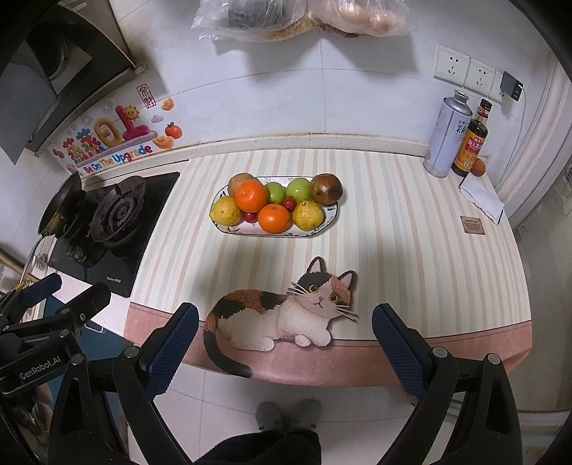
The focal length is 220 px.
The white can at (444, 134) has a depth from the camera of 370 mm.
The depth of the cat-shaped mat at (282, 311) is 378 mm.
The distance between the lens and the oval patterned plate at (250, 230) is 456 mm.
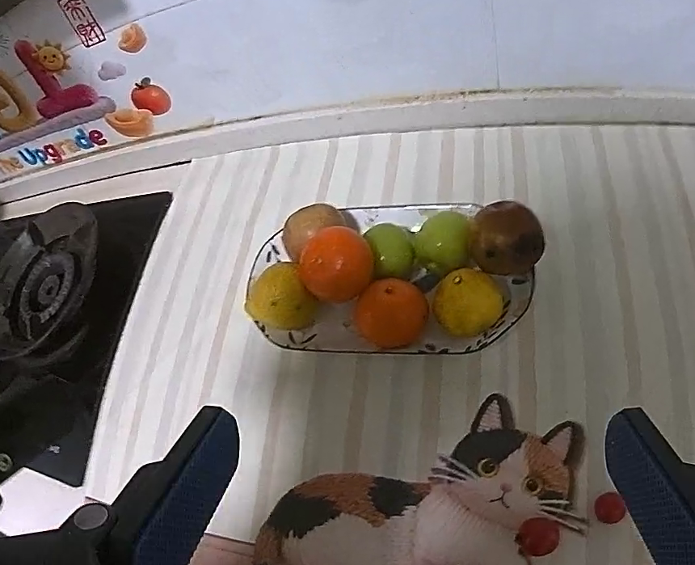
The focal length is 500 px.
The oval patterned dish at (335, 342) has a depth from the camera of 459 mm.
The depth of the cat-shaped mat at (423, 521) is 366 mm.
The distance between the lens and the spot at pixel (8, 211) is 821 mm.
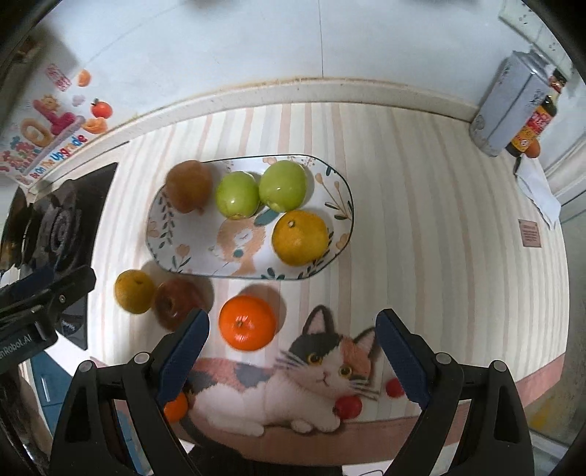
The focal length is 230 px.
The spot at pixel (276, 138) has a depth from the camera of 316 mm.
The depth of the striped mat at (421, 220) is 261 mm.
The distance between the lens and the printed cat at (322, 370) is 233 mm.
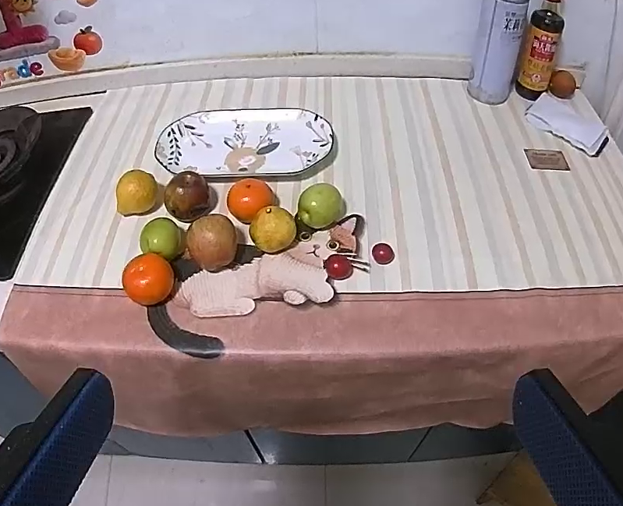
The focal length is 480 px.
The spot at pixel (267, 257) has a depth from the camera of 617 mm.
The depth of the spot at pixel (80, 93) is 880 mm.
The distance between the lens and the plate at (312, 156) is 720 mm.
